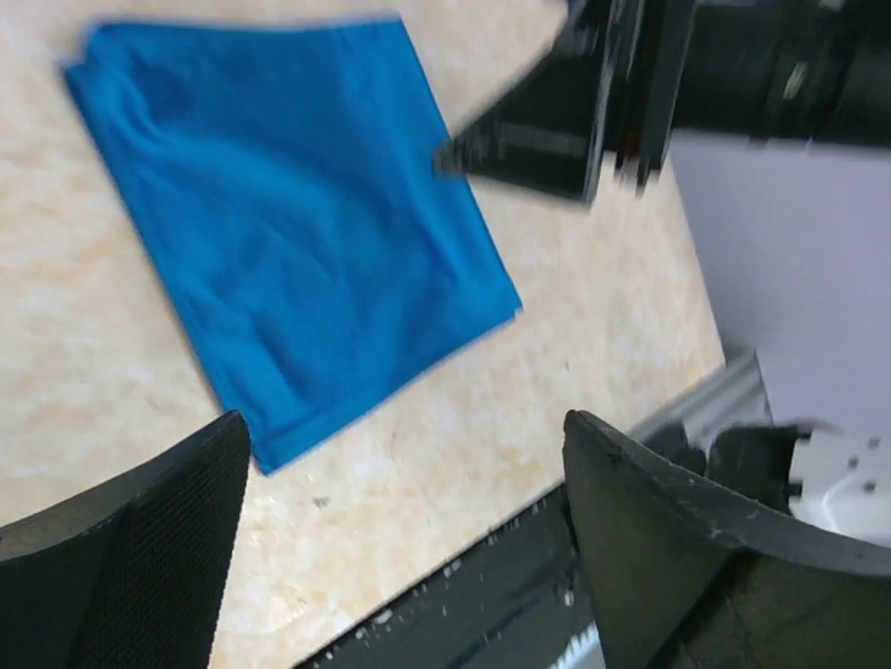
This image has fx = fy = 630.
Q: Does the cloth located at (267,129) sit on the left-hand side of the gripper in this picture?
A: yes
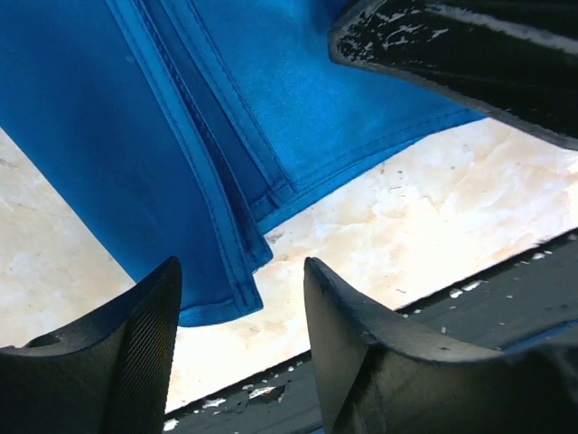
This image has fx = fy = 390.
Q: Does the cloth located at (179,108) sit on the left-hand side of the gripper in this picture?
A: yes
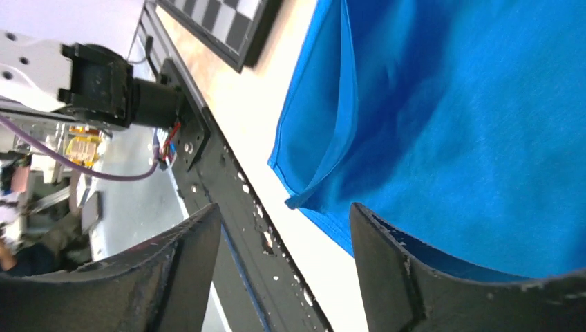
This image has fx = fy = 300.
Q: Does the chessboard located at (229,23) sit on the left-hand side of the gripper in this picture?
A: yes
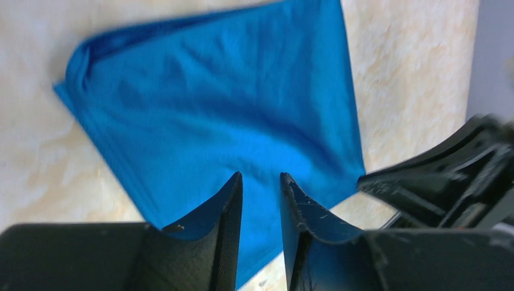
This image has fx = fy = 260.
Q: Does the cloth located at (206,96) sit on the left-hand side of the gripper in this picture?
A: yes
